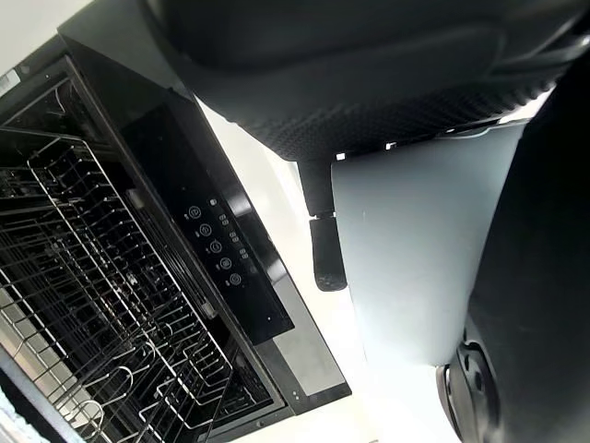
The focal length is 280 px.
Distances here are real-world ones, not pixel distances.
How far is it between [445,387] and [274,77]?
4.53 inches

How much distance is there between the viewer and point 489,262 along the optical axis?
79 millimetres

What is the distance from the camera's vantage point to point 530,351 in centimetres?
7.1

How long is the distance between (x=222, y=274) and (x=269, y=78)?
0.396m

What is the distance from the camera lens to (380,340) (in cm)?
9.7

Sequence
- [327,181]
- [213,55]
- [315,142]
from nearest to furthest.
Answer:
1. [213,55]
2. [315,142]
3. [327,181]

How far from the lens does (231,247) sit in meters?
0.399

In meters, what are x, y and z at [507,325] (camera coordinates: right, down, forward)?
(0.054, 0.025, 0.077)

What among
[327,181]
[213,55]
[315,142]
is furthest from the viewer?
[327,181]

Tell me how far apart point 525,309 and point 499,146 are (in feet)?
0.137

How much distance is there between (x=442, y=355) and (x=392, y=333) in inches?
0.82

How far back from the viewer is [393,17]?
0.124 feet

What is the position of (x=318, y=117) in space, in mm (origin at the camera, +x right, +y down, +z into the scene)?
(2, -24, 57)

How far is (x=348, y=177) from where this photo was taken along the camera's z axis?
7.8 centimetres

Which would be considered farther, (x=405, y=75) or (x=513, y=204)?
(x=513, y=204)

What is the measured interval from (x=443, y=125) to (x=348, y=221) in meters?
0.034

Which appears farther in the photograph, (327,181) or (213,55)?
(327,181)

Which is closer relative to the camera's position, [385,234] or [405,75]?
[405,75]

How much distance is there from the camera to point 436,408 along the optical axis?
0.380 ft

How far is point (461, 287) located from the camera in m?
0.089

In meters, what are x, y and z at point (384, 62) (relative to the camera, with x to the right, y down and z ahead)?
(0.013, -0.028, 0.047)

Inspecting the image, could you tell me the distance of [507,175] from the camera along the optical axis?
69 millimetres

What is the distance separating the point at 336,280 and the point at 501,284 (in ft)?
0.189
